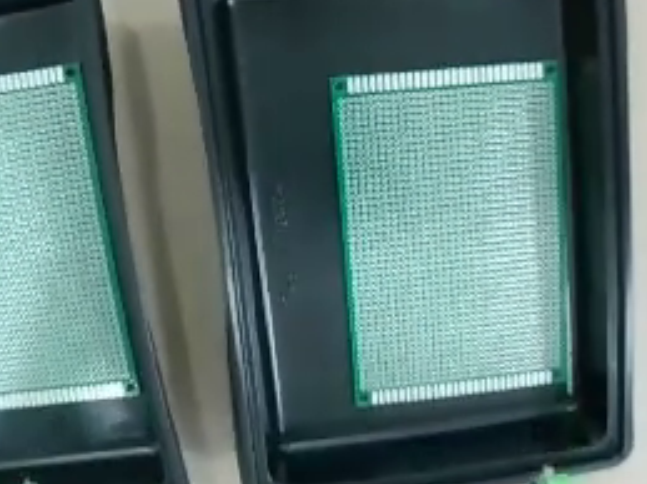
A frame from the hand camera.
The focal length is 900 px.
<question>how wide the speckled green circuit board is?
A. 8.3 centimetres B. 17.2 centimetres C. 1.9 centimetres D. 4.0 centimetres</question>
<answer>A.</answer>
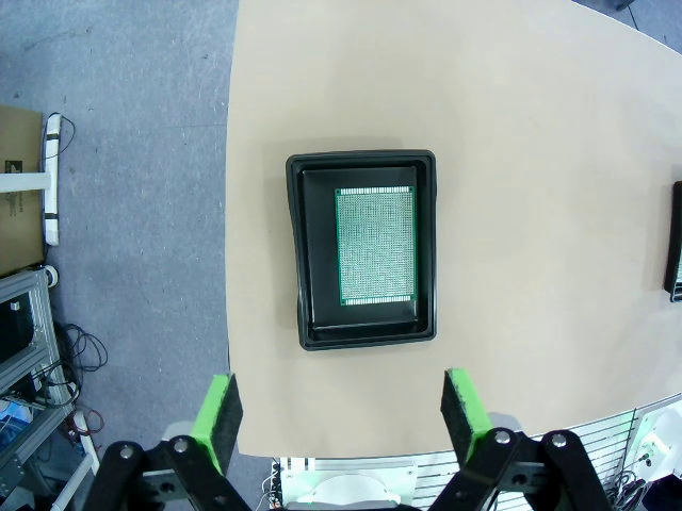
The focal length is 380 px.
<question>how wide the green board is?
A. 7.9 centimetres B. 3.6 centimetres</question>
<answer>A.</answer>
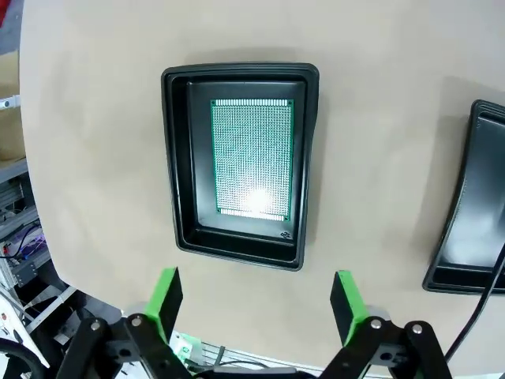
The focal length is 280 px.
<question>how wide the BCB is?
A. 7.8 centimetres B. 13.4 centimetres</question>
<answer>A.</answer>
